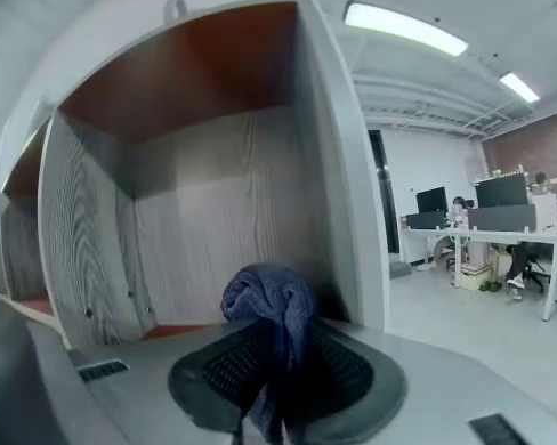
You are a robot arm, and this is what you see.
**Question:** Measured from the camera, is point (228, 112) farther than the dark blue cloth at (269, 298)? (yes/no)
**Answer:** Yes

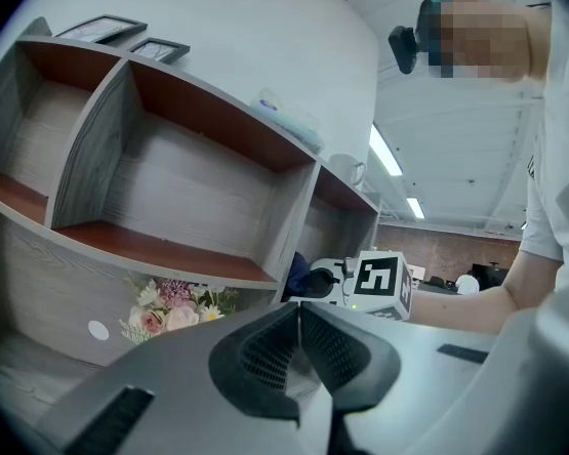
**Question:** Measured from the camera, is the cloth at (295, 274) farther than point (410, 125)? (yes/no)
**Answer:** No

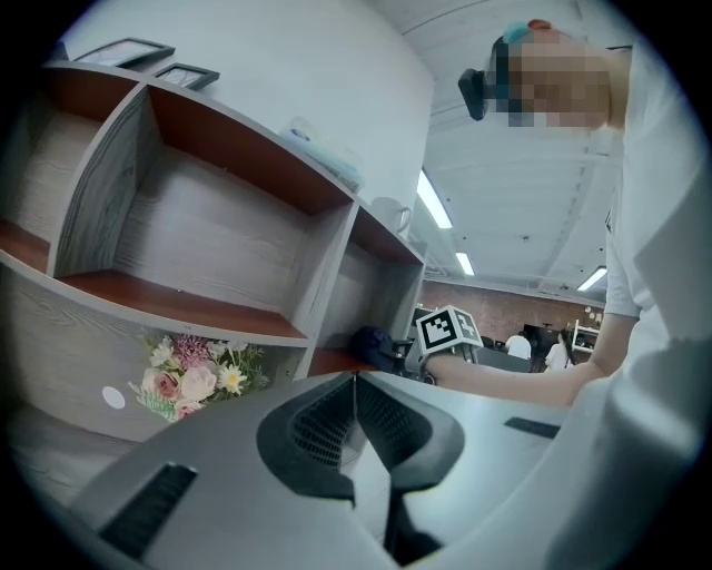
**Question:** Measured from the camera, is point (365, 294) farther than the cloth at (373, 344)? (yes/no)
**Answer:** Yes

